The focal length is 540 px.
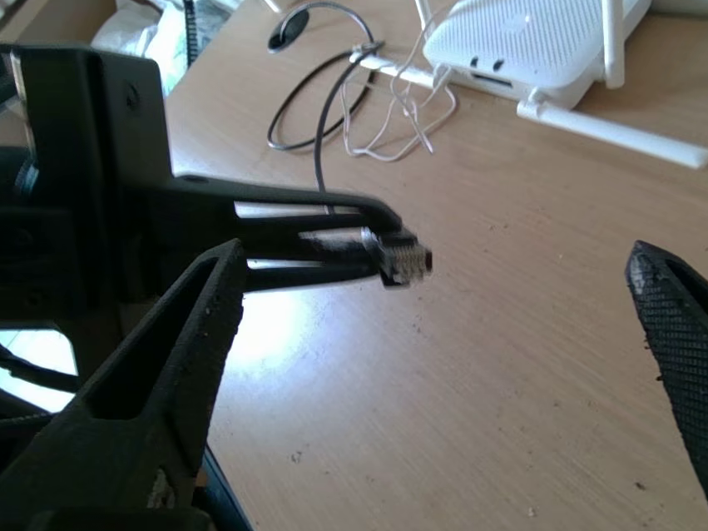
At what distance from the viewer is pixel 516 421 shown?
35.4cm

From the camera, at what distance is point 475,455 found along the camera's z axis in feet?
1.185

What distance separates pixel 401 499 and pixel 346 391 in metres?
0.108

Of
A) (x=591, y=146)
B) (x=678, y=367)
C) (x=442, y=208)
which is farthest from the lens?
(x=442, y=208)

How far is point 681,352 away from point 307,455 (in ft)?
1.330

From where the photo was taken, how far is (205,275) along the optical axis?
0.346 ft

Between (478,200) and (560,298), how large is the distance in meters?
0.129

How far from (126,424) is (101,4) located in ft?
8.599

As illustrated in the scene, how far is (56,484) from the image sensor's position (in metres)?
0.065

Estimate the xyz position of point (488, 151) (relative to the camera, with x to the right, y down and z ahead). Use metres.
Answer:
(0.125, -0.104, 0.484)

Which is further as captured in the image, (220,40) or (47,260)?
(220,40)

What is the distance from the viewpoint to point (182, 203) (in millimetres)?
164

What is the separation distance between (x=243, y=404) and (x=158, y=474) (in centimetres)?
48.3

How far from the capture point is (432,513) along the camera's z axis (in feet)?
1.186

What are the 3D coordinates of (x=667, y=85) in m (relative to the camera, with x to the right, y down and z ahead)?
(0.238, -0.136, 0.386)

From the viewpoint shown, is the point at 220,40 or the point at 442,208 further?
the point at 220,40

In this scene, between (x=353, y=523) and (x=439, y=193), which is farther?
(x=439, y=193)

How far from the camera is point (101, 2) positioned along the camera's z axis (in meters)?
2.251

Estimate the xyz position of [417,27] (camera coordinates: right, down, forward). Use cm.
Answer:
(8.2, -29.9, 67.0)

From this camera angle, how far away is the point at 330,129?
2.221ft

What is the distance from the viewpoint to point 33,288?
15.9cm

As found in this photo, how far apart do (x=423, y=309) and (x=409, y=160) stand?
0.581ft

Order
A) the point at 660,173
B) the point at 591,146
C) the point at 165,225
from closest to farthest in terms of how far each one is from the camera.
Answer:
1. the point at 165,225
2. the point at 660,173
3. the point at 591,146
